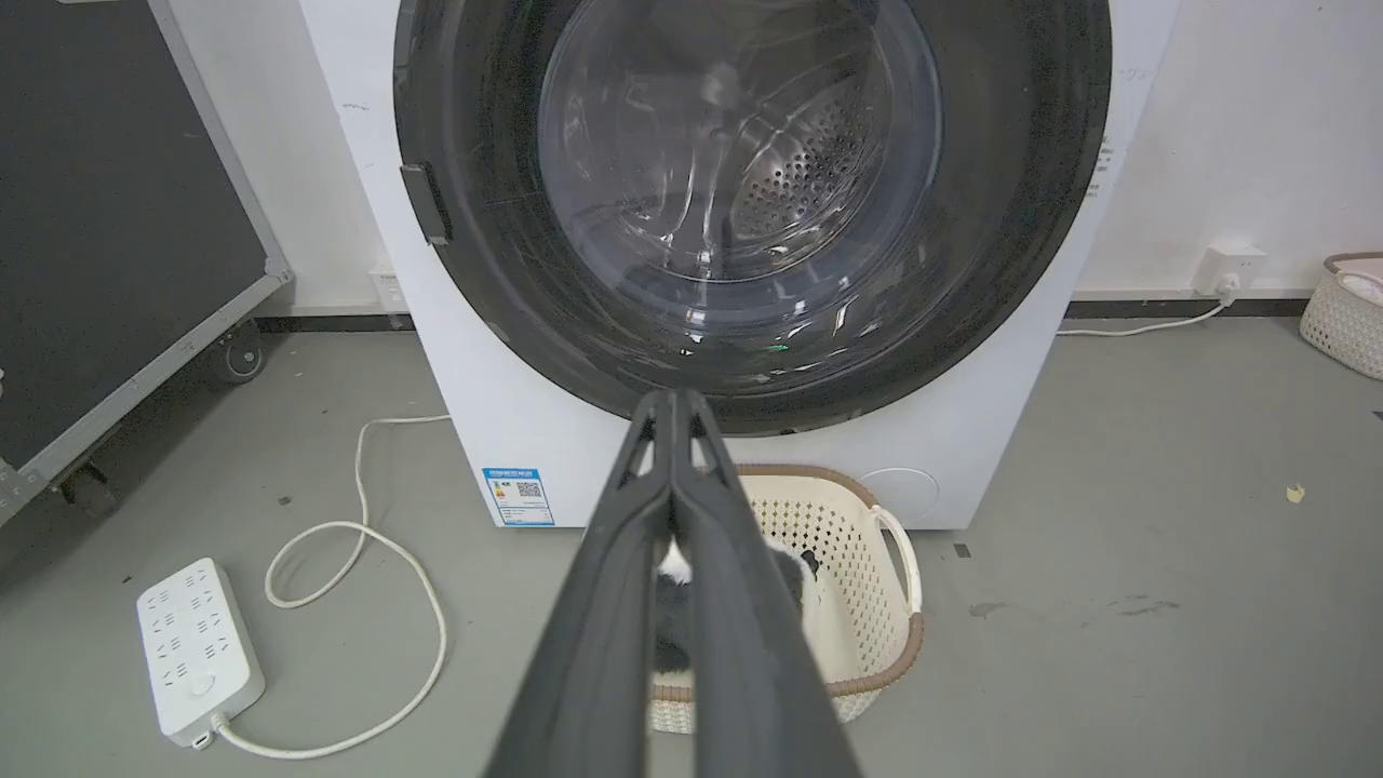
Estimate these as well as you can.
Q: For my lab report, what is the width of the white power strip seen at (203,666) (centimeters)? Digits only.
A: 11.1
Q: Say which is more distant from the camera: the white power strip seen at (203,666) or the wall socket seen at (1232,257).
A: wall socket
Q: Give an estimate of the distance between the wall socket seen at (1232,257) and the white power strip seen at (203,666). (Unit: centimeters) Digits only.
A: 169.4
